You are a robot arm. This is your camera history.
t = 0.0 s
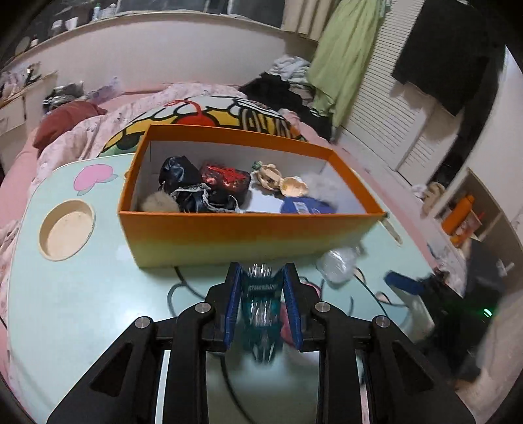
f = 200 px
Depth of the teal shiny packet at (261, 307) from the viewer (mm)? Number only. 112
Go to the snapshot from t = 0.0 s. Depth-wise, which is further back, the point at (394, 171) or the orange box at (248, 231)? point at (394, 171)
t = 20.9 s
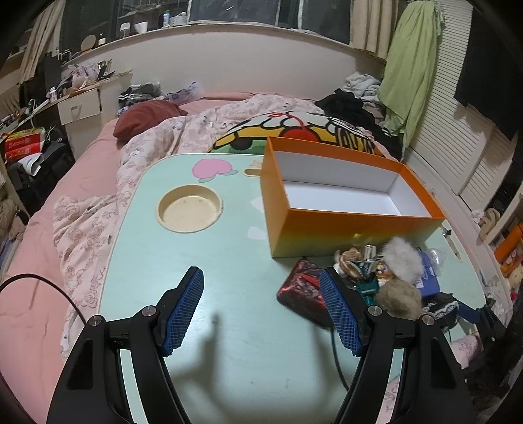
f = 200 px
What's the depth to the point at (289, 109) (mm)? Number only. 829
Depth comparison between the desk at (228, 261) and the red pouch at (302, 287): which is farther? desk
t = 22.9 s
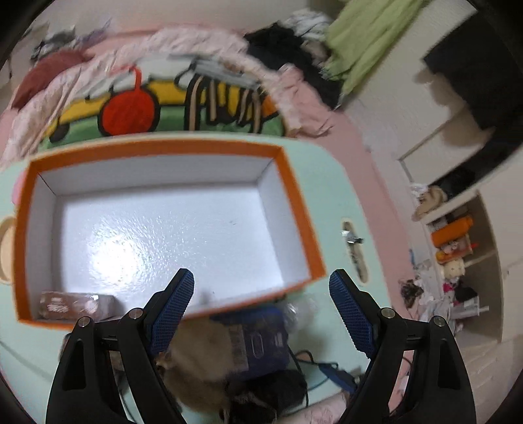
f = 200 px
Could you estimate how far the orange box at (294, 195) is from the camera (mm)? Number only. 175
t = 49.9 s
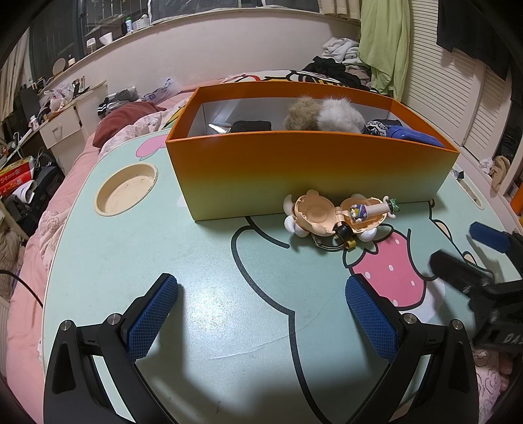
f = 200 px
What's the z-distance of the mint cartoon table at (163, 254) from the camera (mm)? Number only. 125
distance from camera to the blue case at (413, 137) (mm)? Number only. 114
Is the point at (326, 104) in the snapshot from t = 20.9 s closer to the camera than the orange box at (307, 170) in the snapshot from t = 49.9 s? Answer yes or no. No
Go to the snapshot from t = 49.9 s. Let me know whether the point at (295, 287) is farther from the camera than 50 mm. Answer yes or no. Yes
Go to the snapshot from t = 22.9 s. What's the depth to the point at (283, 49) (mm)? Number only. 748
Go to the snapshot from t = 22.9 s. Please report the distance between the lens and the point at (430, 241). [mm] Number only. 620
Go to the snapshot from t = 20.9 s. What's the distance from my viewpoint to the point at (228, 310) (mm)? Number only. 153
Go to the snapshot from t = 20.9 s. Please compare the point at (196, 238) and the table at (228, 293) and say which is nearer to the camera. table at (228, 293)
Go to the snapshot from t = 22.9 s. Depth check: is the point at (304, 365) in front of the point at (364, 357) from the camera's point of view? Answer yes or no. Yes
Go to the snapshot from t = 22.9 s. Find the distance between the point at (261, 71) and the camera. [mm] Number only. 493
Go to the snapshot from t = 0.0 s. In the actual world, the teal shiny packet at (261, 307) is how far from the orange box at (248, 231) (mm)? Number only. 52
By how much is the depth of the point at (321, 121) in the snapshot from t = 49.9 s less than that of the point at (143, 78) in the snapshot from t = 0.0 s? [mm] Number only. 722
